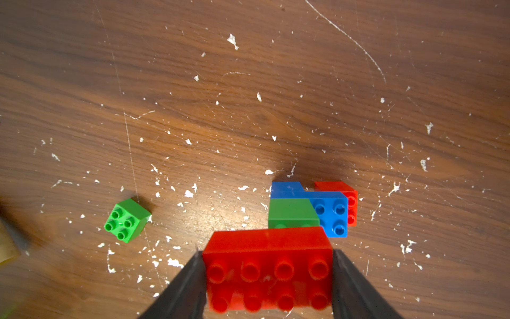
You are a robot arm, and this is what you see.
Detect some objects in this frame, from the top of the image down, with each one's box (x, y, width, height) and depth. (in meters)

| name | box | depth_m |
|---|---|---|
| blue toy brick | [271, 182, 77, 56] | 0.143 |
| green toy brick | [104, 199, 47, 44] | 0.195 |
| green toy brick | [268, 199, 52, 30] | 0.119 |

